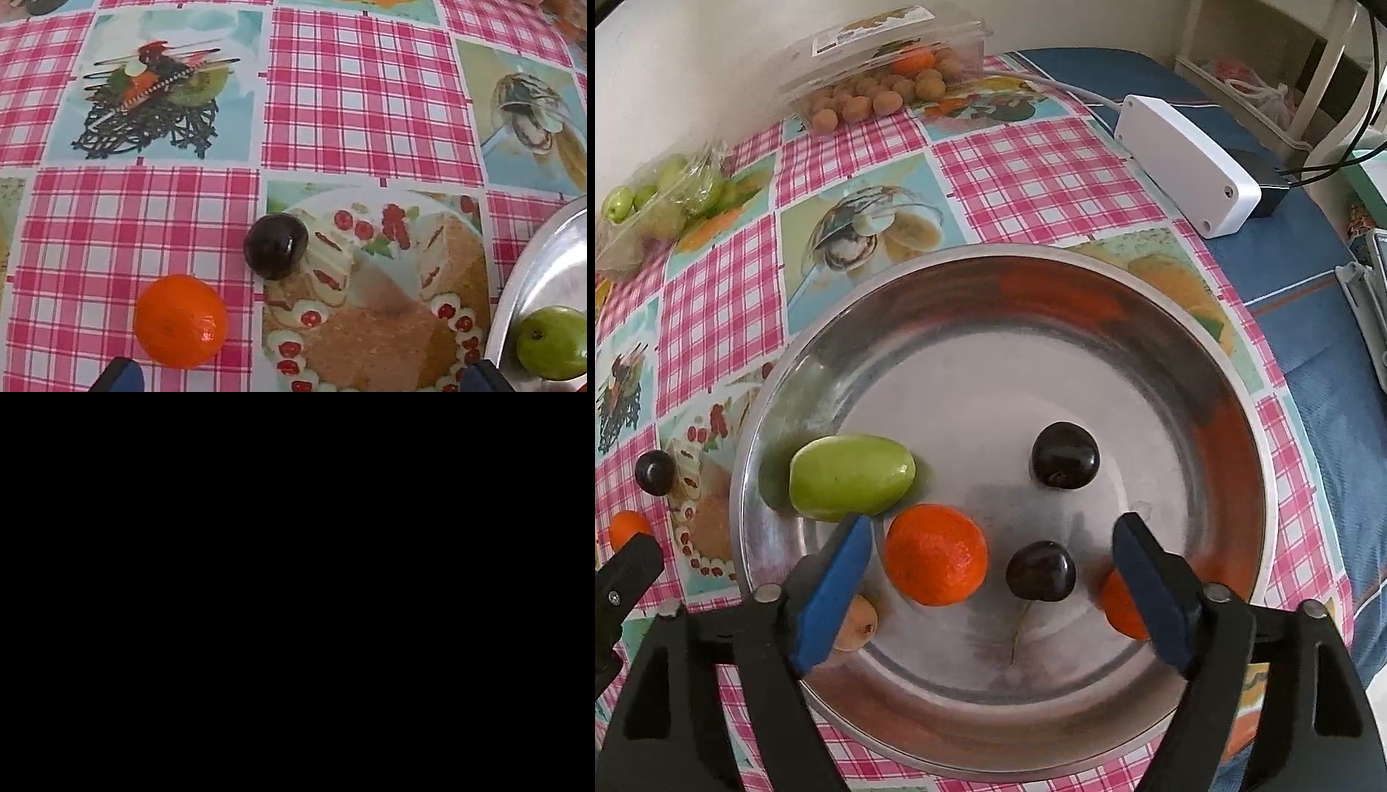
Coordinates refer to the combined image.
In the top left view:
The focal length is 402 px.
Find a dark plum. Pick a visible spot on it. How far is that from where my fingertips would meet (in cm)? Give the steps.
Where the fingertips would meet: pixel (298, 348), depth: about 13.1 cm
Dark plum: pixel (275, 245), depth: about 15.8 cm
Forward = object depth - fingertip depth = 15.8 - 13.1 = 2.7 cm
Right of the fingertips: about -0.9 cm
Down from the fingertips: about -3.4 cm
Total distance = sqrt(forward^2 + right^2 + down^2) = sqrt(2.7^2 + (-0.9)^2 + (-3.4)^2) = 4.4 cm
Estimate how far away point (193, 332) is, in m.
0.139
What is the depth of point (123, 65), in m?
0.205
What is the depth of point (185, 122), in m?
0.197
